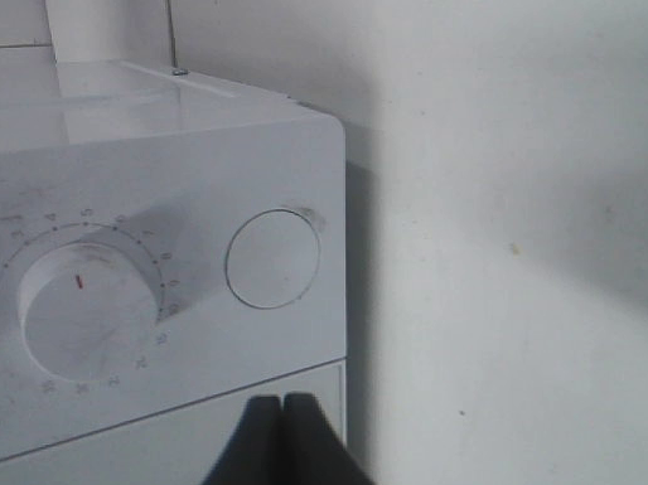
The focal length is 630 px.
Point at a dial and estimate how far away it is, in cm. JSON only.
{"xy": [87, 305], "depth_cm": 17.4}
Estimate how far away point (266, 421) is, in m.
0.104
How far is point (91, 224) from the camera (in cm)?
18.3
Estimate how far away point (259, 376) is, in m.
0.228
